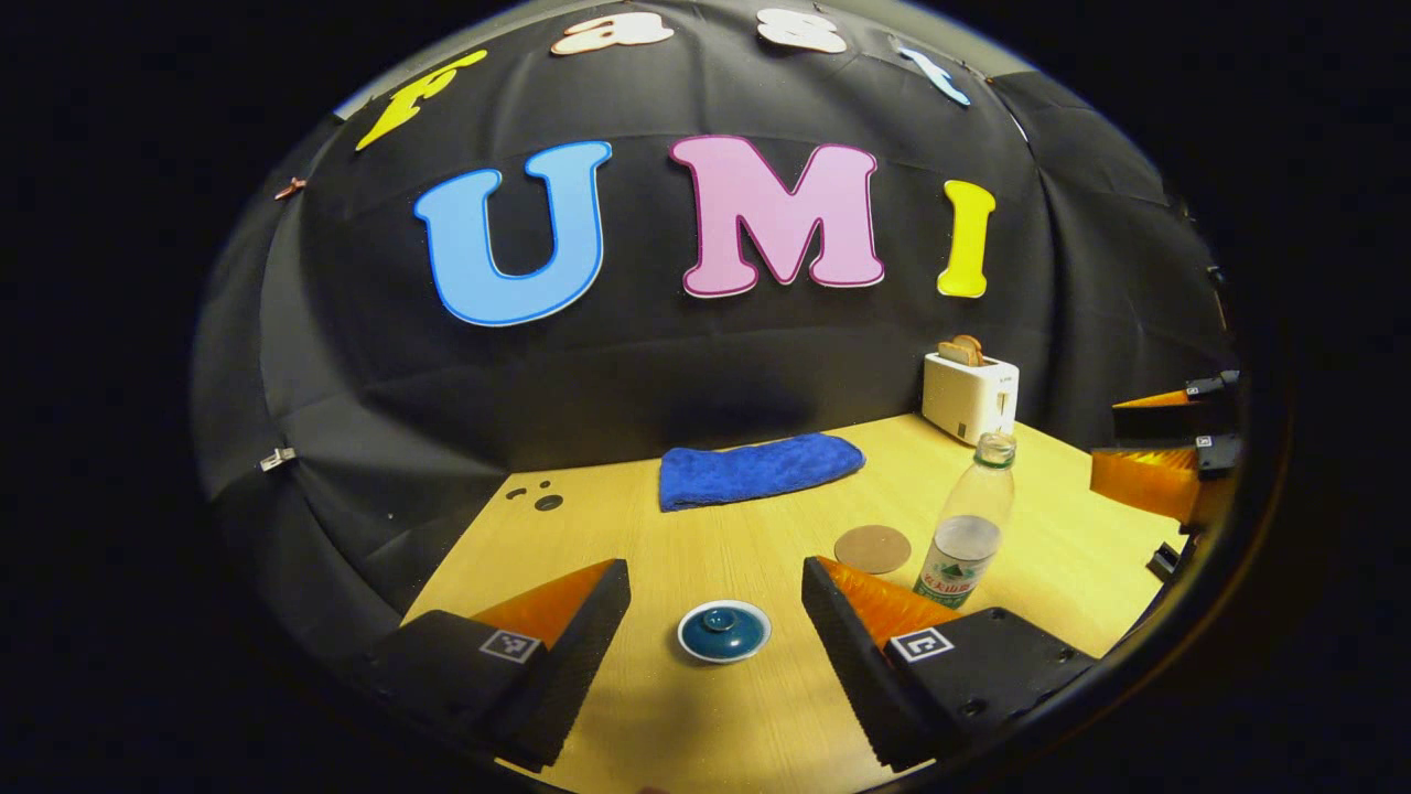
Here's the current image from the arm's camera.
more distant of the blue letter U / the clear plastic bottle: the blue letter U
